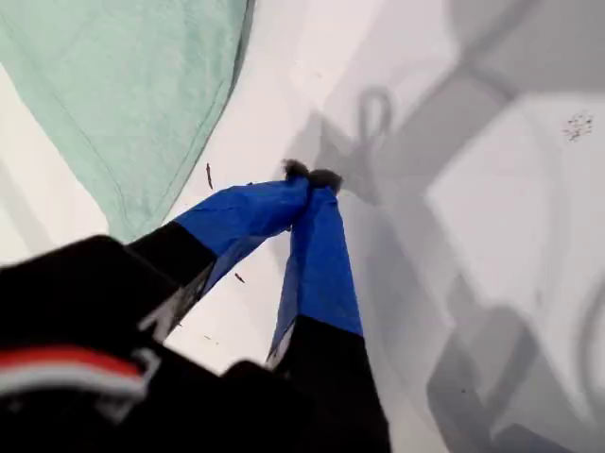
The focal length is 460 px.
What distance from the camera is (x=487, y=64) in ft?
0.576

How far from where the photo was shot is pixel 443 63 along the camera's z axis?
0.185m

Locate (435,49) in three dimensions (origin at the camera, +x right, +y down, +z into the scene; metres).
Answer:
(0.054, -0.071, 0.185)

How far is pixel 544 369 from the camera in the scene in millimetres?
184

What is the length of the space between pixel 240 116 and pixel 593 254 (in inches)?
6.83

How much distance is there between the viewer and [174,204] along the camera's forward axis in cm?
29.4

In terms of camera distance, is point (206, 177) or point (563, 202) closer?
point (563, 202)

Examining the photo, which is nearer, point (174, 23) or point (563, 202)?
point (563, 202)

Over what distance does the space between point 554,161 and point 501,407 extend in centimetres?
10.4

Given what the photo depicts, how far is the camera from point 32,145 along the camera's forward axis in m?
0.381

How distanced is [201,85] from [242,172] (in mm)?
50

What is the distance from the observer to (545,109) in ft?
0.549

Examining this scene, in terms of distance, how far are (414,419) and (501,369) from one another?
0.052 meters

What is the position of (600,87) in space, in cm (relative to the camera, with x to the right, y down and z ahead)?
(10.1, -4.7, 15.7)

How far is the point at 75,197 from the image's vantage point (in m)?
0.360

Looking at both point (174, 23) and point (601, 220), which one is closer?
point (601, 220)

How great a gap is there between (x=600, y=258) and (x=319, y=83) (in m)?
0.135

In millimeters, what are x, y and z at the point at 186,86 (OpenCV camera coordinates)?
(-61, -76, 252)

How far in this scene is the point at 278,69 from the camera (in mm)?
230

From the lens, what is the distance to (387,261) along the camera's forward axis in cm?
21.5

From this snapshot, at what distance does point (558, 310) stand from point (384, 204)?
0.262 ft
